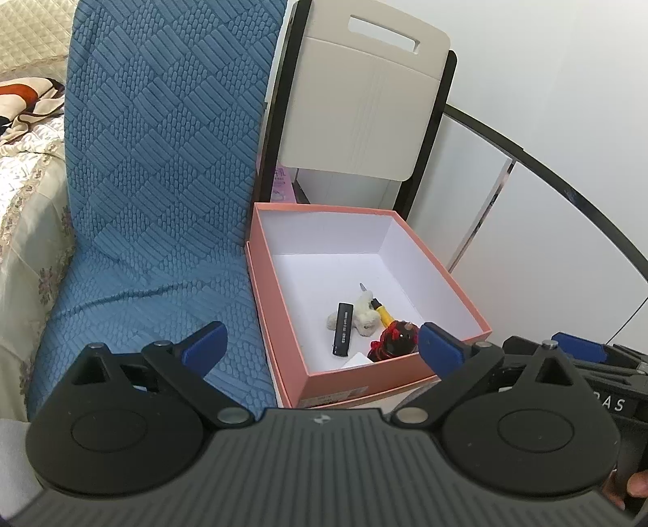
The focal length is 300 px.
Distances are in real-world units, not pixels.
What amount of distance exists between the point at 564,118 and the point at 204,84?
1.954 ft

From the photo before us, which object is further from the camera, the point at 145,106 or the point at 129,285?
the point at 129,285

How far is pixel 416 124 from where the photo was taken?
563 mm

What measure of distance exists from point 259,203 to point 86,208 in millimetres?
335

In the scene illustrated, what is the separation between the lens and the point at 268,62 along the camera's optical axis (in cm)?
39.4

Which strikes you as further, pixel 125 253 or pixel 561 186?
pixel 125 253

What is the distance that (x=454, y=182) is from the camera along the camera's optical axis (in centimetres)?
60.3

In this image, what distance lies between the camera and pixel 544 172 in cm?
41.8

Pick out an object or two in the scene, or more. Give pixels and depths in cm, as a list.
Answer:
- blue quilted chair cover (162, 182): 46.6 cm
- folded beige chair (364, 101): 50.3 cm

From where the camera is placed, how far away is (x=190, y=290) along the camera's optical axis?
496 millimetres

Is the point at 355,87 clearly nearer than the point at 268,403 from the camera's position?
No

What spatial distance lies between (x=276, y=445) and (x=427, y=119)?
0.641 m

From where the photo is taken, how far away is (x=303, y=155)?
53.4cm

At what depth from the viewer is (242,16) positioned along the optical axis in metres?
0.325

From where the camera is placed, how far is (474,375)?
7.4cm

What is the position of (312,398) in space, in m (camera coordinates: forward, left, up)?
(0.353, 0.016, -0.176)

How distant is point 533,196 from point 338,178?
0.769 meters

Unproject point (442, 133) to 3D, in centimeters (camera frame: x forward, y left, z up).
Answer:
(61.7, -26.2, 27.8)
